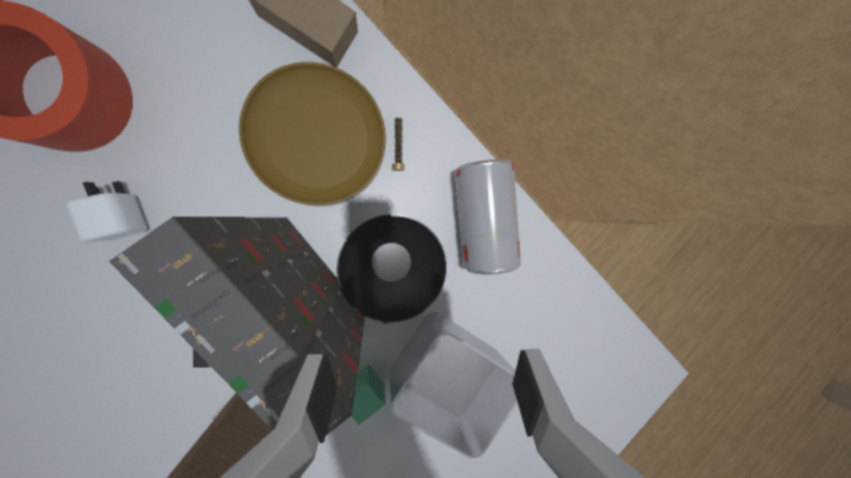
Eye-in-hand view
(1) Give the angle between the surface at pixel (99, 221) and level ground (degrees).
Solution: 0
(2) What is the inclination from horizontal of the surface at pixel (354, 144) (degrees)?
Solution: 0
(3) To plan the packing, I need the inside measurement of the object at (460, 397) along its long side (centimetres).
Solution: 11.7
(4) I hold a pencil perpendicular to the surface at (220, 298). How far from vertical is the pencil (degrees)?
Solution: 0
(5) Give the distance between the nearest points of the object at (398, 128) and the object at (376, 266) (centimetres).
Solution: 5.8
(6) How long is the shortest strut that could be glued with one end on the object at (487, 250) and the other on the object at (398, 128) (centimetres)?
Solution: 5.8
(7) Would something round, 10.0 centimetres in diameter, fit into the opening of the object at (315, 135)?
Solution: yes
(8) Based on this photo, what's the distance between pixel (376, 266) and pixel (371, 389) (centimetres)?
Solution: 13.7
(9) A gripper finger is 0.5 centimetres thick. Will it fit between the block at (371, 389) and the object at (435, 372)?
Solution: yes
